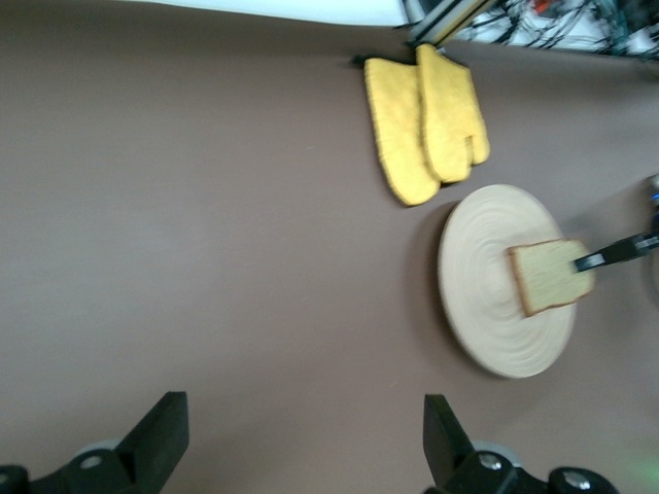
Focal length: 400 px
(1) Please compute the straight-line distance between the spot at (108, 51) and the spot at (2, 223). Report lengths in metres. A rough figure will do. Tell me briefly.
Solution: Measured point to point, the spot at (108, 51) and the spot at (2, 223) are 0.21 metres apart.
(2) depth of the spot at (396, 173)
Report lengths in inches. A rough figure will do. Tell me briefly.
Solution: The distance between the lens and the spot at (396, 173) is 22 inches.
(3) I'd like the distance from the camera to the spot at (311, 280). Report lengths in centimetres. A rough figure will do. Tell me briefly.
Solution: From where the picture was taken, the spot at (311, 280) is about 49 centimetres away.
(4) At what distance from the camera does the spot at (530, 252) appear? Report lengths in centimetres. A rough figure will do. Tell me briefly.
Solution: Along the camera's viewing axis, the spot at (530, 252) is 65 centimetres out.
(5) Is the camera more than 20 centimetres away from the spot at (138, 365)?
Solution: Yes.
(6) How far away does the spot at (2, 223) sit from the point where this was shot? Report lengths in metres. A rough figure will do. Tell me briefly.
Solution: The camera is separated from the spot at (2, 223) by 0.35 metres.
